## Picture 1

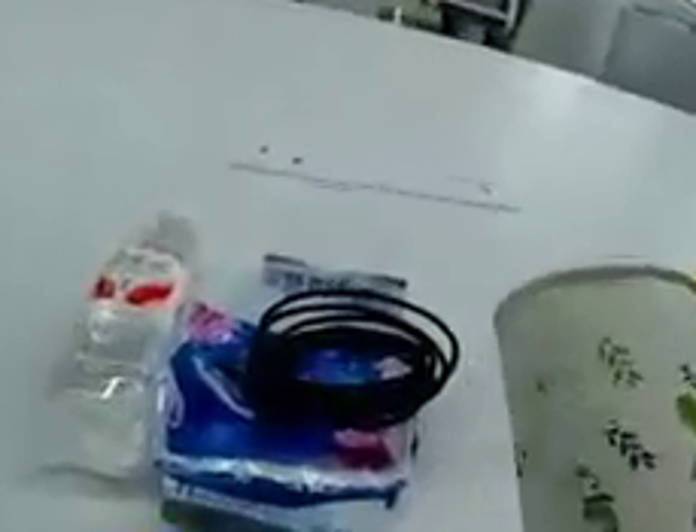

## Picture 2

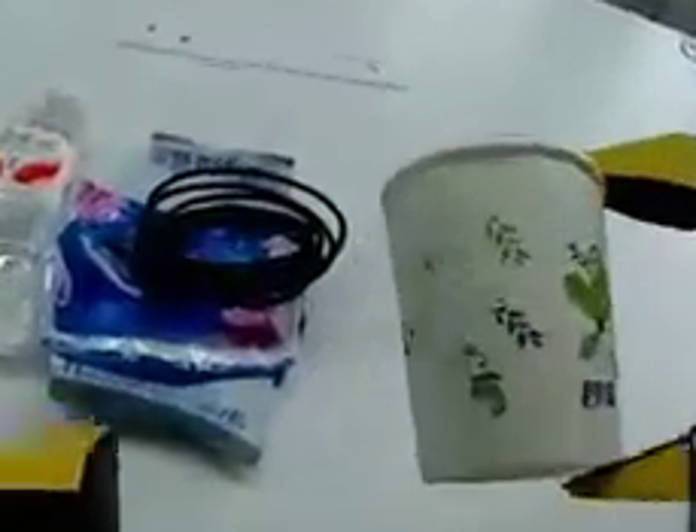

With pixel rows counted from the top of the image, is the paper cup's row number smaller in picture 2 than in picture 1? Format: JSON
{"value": "yes"}
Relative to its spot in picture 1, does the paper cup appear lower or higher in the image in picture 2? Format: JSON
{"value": "higher"}
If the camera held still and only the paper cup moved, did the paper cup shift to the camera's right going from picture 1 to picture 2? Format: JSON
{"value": "no"}
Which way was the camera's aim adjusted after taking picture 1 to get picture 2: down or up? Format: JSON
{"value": "down"}
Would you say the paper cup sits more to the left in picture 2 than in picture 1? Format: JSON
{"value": "yes"}
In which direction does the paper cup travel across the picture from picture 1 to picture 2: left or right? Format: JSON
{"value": "left"}
